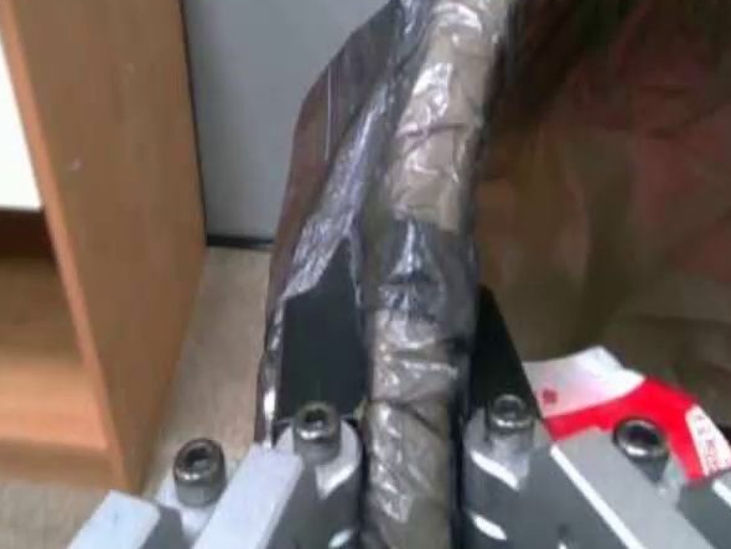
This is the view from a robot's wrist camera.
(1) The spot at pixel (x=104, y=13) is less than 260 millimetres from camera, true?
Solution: No.
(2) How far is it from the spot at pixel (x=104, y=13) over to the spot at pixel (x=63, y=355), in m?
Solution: 0.293 metres
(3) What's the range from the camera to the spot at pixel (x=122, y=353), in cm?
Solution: Looks like 52.9 centimetres.
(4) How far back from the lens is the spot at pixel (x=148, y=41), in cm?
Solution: The spot at pixel (x=148, y=41) sits about 54.7 centimetres away.
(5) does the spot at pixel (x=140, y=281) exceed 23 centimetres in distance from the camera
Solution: Yes.
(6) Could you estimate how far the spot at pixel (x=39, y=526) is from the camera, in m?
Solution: The depth is 0.569 metres.
